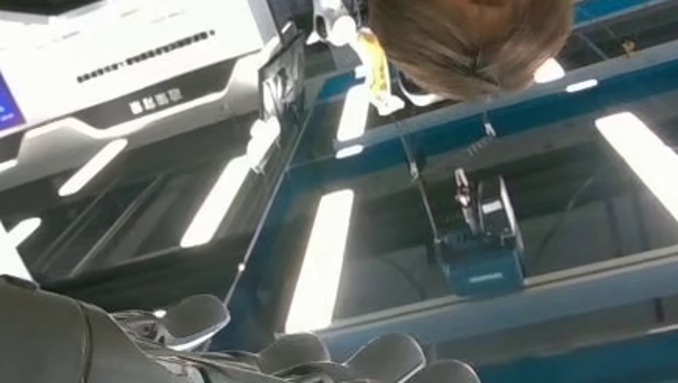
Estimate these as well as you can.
**The spot at pixel [477, 251] further away than the spot at pixel [647, 69]? (Y/N)**
N

**Depth of the spot at pixel [658, 304] from the viewer?**
2.68 meters

**Under 1 meter from the camera, the spot at pixel [538, 366]? (Y/N)**
N

**Of the spot at pixel [669, 84] and the spot at pixel [585, 375], which sits deeper in the scene?**
the spot at pixel [669, 84]

**Distance of the spot at pixel [465, 347] from the lens?**
2.70 meters

